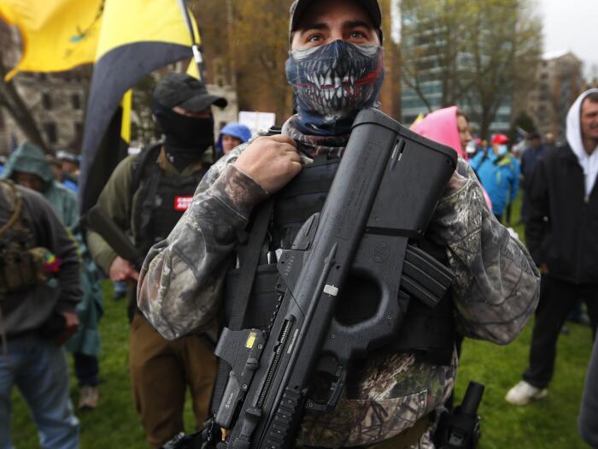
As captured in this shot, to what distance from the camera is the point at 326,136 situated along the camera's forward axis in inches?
55.2

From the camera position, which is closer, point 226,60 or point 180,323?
point 180,323

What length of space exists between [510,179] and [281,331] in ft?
30.0

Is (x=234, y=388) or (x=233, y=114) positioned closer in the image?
(x=234, y=388)

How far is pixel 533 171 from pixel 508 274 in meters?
3.14

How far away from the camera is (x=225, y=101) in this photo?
294 cm

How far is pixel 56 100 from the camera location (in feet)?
138

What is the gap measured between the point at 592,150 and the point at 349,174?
11.0 feet

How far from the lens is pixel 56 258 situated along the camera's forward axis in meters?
2.83

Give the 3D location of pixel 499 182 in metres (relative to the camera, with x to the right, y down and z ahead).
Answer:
(3.42, -0.69, 7.88)

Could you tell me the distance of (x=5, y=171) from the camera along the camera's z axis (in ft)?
14.5

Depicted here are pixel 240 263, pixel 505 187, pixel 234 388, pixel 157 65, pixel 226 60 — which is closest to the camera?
pixel 234 388

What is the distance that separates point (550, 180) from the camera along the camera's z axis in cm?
380

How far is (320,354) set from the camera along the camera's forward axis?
1.08m

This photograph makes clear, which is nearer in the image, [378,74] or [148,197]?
[378,74]

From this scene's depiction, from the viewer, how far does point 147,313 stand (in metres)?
1.39

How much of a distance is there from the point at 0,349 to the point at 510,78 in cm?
3576

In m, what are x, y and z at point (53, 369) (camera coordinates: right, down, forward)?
(-1.46, 0.87, 2.77)

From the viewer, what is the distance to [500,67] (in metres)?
31.7

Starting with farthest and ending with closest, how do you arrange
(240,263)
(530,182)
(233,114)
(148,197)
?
(233,114), (530,182), (148,197), (240,263)

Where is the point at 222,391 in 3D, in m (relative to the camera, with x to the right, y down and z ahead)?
(-0.20, 0.43, 1.18)

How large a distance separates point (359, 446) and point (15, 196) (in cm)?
244

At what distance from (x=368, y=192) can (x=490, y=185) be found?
725cm
